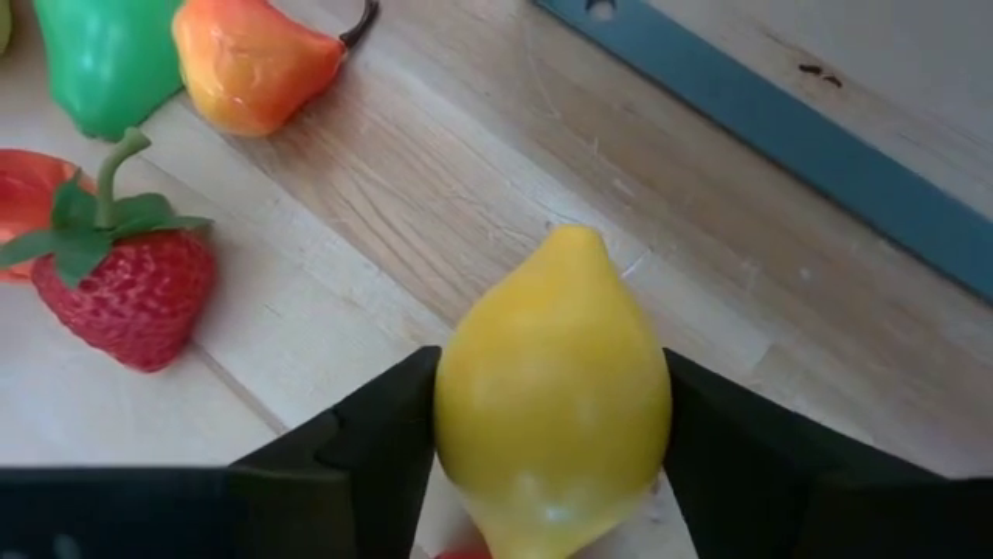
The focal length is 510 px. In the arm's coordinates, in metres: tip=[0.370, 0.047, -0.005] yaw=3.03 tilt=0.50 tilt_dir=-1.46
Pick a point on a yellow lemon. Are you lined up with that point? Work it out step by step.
Yellow lemon: pixel (551, 390)
Going straight down, the gripper lands at: (545, 366)
Error right in the image: about 0.001 m
Error up in the image: about -0.003 m
Image right, in the arm's axes = (cos(yaw), sin(yaw)) = (cos(3.03), sin(3.03)) = (-0.994, 0.111)
Image up, in the arm's axes = (-sin(yaw), cos(yaw)) = (-0.111, -0.994)
Move = error right * image right + error up * image up = 0.001 * (-0.994, 0.111) + (-0.003) * (-0.111, -0.994) = (-0.001, 0.003) m
Goal = tip + move = (0.370, 0.047) + (-0.001, 0.003) = (0.369, 0.050) m
Length of the move = sqrt((-0.001)^2 + 0.003^2) = 0.003 m
Lined up (within 0.02 m)? 0.003 < 0.02, so yes
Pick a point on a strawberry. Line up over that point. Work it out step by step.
Strawberry: pixel (126, 295)
Going straight down, the gripper lands at: (545, 366)
Error right in the image: about -0.085 m
Error up in the image: about 0.014 m
Image right, in the arm's axes = (cos(yaw), sin(yaw)) = (cos(3.03), sin(3.03)) = (-0.994, 0.111)
Image up, in the arm's axes = (-sin(yaw), cos(yaw)) = (-0.111, -0.994)
Move = error right * image right + error up * image up = -0.085 * (-0.994, 0.111) + 0.014 * (-0.111, -0.994) = (0.083, -0.023) m
Goal = tip + move = (0.370, 0.047) + (0.083, -0.023) = (0.453, 0.024) m
Length of the move = sqrt(0.083^2 + (-0.023)^2) = 0.086 m
Lined up to begin with (within 0.02 m)? 0.086 >= 0.02, so no
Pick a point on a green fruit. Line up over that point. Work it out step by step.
Green fruit: pixel (101, 55)
Going straight down, the gripper lands at: (545, 366)
Error right in the image: about -0.107 m
Error up in the image: about 0.075 m
Image right, in the arm's axes = (cos(yaw), sin(yaw)) = (cos(3.03), sin(3.03)) = (-0.994, 0.111)
Image up, in the arm's axes = (-sin(yaw), cos(yaw)) = (-0.111, -0.994)
Move = error right * image right + error up * image up = -0.107 * (-0.994, 0.111) + 0.075 * (-0.111, -0.994) = (0.098, -0.086) m
Goal = tip + move = (0.370, 0.047) + (0.098, -0.086) = (0.468, -0.039) m
Length of the move = sqrt(0.098^2 + (-0.086)^2) = 0.130 m
Lined up to begin with (within 0.02 m)? 0.130 >= 0.02, so no
